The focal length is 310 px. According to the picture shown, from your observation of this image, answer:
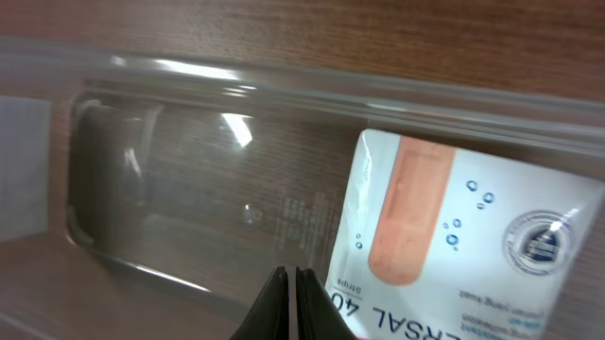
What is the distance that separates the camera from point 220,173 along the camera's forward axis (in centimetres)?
18.2

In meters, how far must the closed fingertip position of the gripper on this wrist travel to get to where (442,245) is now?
0.052

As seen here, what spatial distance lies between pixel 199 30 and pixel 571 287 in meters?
0.230

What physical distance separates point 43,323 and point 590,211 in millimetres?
345

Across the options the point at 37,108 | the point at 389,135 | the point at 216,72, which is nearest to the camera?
the point at 389,135

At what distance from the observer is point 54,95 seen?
213 millimetres

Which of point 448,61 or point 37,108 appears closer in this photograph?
point 448,61

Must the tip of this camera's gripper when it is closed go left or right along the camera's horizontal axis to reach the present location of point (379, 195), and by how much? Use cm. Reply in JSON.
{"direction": "right", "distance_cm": 2.9}

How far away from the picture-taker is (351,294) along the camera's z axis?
11.7cm

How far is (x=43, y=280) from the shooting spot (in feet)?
0.769

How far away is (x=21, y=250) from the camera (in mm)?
238

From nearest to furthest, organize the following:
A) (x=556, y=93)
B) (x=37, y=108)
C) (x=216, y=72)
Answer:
(x=556, y=93)
(x=216, y=72)
(x=37, y=108)

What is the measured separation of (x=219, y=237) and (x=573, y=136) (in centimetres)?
18.6

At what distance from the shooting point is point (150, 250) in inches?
7.97

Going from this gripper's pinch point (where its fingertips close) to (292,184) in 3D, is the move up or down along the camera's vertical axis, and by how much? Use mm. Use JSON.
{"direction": "up", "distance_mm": 26}

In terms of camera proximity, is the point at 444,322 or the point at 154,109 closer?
the point at 444,322

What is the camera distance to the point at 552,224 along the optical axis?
0.322 feet

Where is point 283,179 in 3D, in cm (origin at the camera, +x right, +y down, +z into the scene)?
(-0.9, 0.6, 17.2)

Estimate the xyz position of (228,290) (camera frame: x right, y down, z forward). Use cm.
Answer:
(-4.4, 7.5, 18.8)

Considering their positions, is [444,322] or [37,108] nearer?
[444,322]

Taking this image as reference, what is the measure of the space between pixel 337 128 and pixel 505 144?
0.079m

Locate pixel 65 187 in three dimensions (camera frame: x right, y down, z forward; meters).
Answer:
(-0.168, 0.013, 0.218)

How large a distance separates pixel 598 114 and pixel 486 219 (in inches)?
3.21

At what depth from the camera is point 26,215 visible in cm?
23.3

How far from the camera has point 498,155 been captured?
0.142m

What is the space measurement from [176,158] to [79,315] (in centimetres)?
15.1

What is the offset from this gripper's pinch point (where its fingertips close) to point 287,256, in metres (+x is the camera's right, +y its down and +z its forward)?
(-0.007, 0.015, 0.080)
